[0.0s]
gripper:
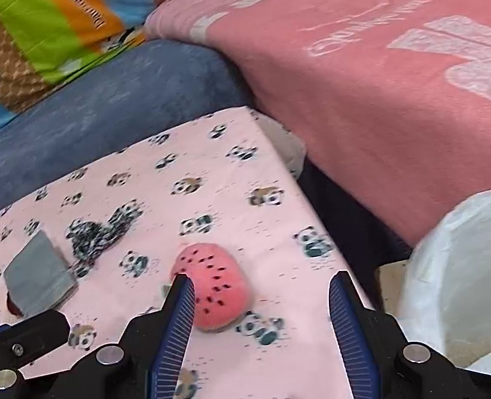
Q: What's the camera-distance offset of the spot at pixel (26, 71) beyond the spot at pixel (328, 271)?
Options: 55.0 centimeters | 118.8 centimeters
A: 55.0 centimeters
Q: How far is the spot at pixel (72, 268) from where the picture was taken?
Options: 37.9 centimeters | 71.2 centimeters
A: 37.9 centimeters
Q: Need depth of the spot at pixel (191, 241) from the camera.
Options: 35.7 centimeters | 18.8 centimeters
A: 35.7 centimeters
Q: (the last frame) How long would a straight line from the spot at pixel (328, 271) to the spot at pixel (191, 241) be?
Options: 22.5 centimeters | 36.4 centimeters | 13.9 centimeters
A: 13.9 centimeters
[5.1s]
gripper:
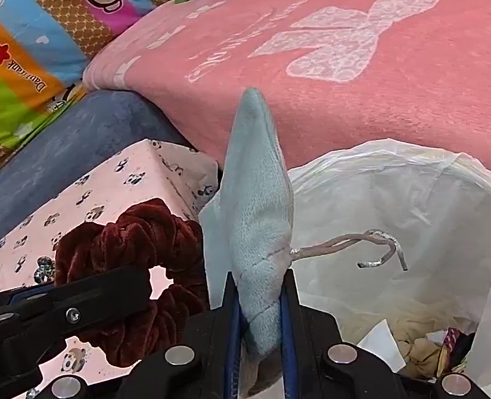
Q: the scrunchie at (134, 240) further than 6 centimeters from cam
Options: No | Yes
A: Yes
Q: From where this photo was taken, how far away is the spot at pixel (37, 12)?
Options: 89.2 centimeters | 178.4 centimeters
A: 89.2 centimeters
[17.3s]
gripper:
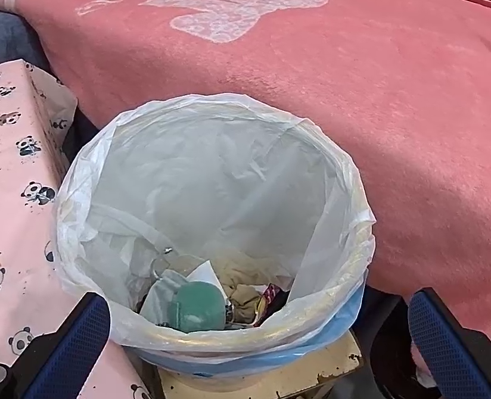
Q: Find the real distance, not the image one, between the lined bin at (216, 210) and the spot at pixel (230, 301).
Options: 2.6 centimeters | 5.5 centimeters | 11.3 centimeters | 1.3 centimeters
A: 11.3 centimeters
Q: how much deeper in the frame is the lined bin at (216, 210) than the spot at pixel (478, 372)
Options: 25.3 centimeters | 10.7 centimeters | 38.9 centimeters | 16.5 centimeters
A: 38.9 centimeters
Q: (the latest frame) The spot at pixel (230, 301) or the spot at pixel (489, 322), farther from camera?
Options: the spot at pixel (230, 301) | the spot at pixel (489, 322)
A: the spot at pixel (230, 301)
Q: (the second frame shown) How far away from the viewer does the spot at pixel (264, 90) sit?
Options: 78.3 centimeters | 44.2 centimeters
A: 44.2 centimeters
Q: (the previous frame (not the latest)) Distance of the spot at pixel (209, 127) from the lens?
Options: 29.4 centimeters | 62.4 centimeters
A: 62.4 centimeters
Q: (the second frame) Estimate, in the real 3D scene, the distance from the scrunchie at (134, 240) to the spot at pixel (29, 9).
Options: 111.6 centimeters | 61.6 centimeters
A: 111.6 centimeters
